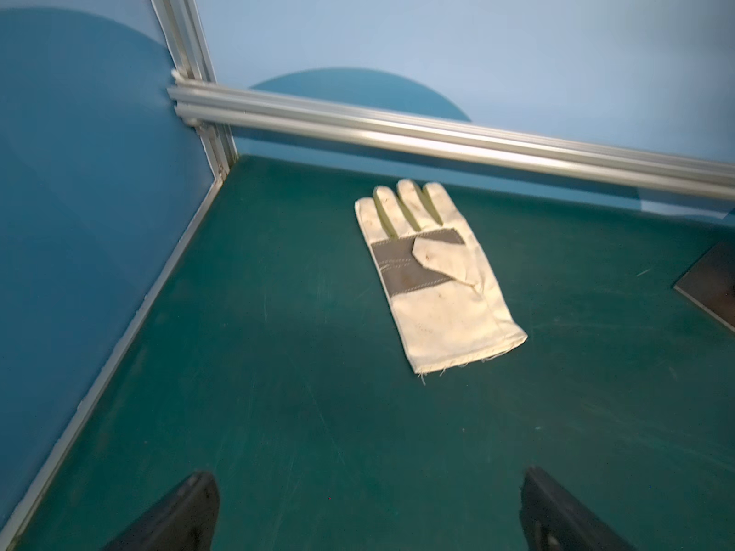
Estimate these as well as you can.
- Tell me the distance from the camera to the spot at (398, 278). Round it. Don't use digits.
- Thirty-four centimetres
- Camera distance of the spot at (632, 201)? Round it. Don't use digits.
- Forty-four centimetres
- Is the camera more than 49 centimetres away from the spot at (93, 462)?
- No
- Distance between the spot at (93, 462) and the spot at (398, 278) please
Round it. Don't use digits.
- Thirty centimetres
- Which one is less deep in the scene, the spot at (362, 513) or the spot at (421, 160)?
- The spot at (362, 513)
